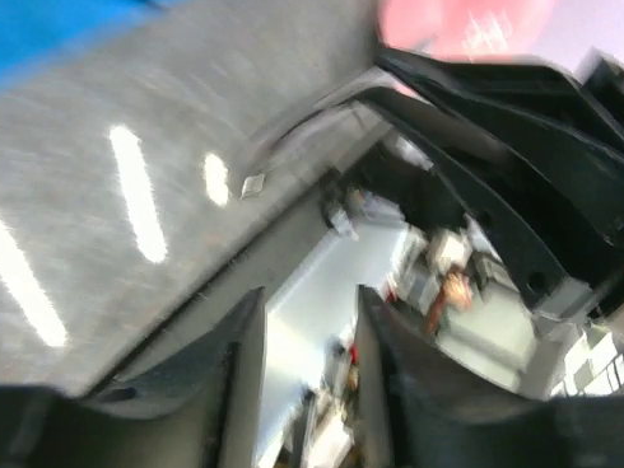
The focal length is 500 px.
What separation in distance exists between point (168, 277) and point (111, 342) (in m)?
0.057

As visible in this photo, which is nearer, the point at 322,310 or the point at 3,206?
the point at 3,206

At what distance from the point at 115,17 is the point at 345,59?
0.261m

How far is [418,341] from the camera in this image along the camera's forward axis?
10.1 cm

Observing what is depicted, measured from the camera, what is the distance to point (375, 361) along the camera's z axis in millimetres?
98

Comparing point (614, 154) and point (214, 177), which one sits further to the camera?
point (214, 177)

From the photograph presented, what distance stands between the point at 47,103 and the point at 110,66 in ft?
0.113

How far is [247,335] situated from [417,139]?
13.2 cm

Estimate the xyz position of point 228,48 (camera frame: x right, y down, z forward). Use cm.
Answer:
(-5.0, -11.0, 29.6)

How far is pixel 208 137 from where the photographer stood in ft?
1.049

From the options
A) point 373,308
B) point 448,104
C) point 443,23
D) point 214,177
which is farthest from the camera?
point 443,23

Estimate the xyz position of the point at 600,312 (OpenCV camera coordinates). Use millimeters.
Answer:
(104, 28, 178)

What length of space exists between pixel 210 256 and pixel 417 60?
0.236 meters

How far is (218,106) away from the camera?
12.31 inches

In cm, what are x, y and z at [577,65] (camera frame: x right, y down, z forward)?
(36.7, -23.3, 68.0)

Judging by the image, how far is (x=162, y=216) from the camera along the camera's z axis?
317mm

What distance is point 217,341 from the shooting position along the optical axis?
9.9 cm

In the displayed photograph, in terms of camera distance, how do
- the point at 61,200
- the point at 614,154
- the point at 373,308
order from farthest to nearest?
the point at 61,200 > the point at 614,154 > the point at 373,308

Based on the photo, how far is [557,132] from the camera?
174 millimetres

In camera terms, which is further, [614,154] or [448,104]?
[448,104]

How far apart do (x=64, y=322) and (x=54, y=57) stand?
0.150m

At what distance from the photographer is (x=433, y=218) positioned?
56.0cm

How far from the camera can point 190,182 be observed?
325 mm
